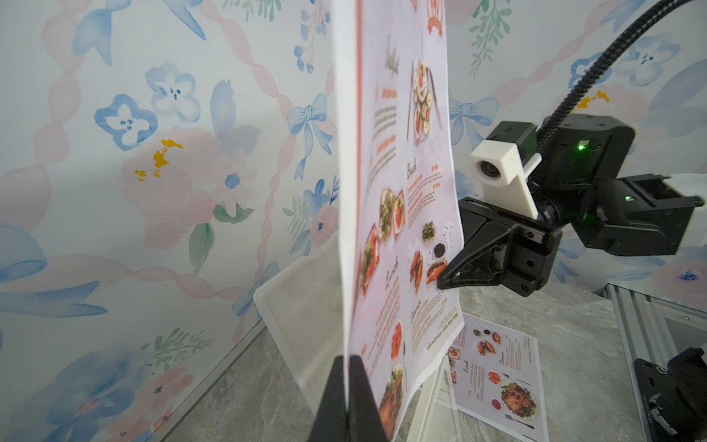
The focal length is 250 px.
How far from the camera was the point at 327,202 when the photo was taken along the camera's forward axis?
0.76 m

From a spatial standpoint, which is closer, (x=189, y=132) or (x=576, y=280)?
(x=189, y=132)

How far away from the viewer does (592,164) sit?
238 millimetres

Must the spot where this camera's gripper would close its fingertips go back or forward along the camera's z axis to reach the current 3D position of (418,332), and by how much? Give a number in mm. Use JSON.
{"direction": "forward", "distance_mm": 96}

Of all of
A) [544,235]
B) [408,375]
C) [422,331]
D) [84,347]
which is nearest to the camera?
[408,375]

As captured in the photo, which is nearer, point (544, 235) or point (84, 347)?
point (544, 235)

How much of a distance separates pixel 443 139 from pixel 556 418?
559 mm

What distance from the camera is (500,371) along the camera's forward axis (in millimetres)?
506

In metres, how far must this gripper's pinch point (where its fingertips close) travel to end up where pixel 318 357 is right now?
0.33

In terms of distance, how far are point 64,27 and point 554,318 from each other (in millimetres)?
952

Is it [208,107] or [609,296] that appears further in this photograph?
[609,296]

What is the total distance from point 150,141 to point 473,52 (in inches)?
26.61

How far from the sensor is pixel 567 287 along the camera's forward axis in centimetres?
66.3

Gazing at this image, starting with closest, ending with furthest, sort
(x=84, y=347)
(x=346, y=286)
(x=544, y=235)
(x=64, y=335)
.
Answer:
(x=346, y=286)
(x=544, y=235)
(x=64, y=335)
(x=84, y=347)

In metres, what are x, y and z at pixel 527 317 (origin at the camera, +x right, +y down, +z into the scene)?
(0.435, 0.210, 0.598)

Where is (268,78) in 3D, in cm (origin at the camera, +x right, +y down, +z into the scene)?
(-15.4, -26.3, 47.3)

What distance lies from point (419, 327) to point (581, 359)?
580 millimetres

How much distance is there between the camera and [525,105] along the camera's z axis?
1.889 feet

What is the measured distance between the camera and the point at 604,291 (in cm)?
67.5

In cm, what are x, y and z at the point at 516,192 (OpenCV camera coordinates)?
(15.4, -2.8, 22.6)

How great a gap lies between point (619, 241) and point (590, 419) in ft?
1.30

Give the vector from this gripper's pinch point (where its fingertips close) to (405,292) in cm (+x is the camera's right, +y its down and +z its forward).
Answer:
(3.6, -1.0, 6.4)

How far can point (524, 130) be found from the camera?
20.3 cm

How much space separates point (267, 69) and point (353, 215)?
500 mm

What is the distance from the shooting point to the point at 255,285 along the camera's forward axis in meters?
0.59

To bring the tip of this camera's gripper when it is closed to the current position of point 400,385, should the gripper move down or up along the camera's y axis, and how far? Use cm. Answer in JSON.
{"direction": "down", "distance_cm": 4.6}

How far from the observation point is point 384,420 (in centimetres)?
13.9
